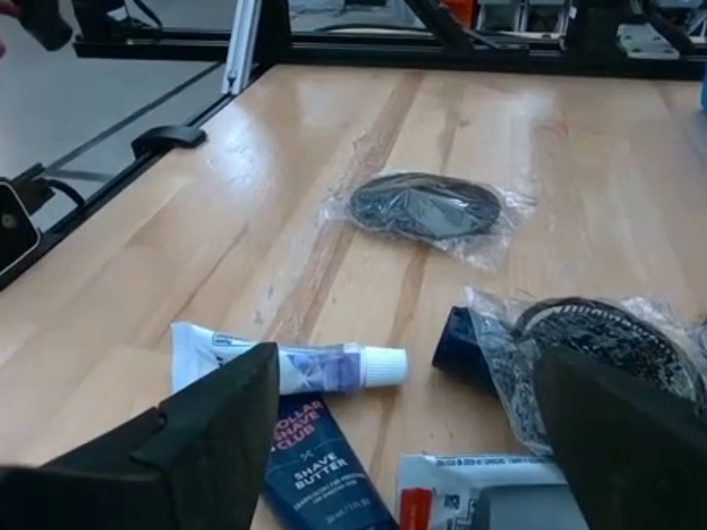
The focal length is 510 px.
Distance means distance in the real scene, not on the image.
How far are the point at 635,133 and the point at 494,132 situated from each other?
0.109 meters

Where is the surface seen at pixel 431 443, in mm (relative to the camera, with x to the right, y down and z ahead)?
(29, 68, 196)

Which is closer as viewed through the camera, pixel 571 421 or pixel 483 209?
pixel 571 421

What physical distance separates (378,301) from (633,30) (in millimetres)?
450

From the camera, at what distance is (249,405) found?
8.5cm

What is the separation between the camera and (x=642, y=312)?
24.3 cm

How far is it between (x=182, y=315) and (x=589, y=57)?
1.545 ft

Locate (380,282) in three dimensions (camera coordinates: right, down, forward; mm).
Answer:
(14, 9, 275)

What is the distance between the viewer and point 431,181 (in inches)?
13.10

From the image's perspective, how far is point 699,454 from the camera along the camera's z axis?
62 millimetres

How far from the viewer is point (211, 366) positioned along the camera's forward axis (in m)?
0.205

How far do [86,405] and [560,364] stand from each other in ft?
0.650

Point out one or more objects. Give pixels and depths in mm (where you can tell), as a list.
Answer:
- white tube (288, 367)
- dark blue tube (306, 461): 169 mm

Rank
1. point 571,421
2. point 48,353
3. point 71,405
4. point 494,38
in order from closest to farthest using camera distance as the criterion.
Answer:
1. point 571,421
2. point 71,405
3. point 48,353
4. point 494,38

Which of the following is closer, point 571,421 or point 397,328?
point 571,421

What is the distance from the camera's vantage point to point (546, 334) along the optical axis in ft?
0.652

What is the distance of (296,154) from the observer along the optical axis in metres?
0.403

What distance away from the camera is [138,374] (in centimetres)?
23.0
